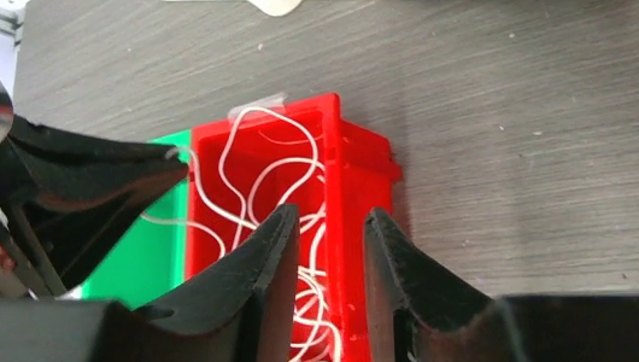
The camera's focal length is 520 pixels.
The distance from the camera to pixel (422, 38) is 34.7 centimeters.
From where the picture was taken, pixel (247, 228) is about 37.6 centimeters away.
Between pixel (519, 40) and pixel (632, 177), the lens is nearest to pixel (632, 177).
